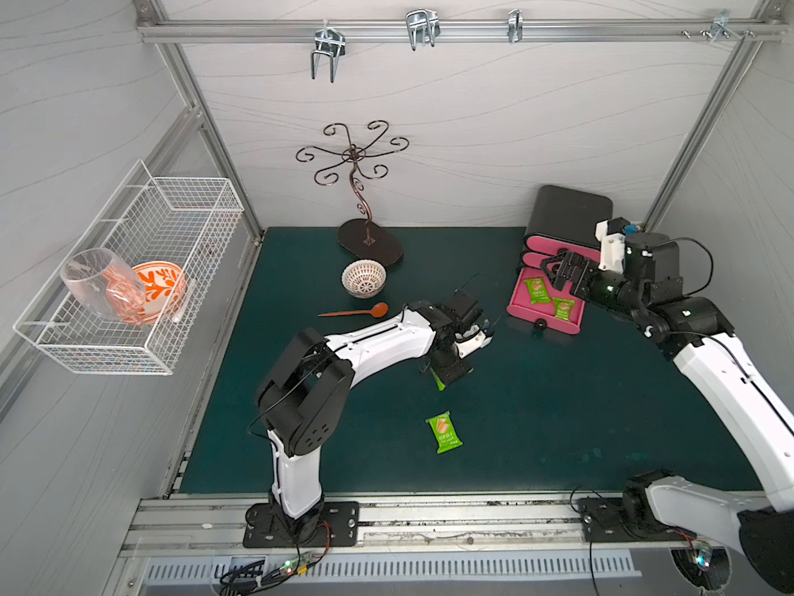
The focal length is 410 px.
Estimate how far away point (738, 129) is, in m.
0.92
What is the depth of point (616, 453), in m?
0.84
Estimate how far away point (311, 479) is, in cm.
60.9
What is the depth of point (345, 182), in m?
1.04
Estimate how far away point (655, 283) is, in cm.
55.4
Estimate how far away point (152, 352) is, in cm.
56.3
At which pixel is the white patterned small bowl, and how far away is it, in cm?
(363, 279), 110.4 cm
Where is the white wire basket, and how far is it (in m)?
(128, 298), 0.558 m
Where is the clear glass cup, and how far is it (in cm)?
(116, 294), 55.9 cm
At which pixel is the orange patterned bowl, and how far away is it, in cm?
(164, 284), 68.6 cm
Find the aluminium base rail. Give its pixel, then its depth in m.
(180, 528), 0.757 m
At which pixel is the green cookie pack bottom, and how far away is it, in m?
(442, 427), 0.856 m
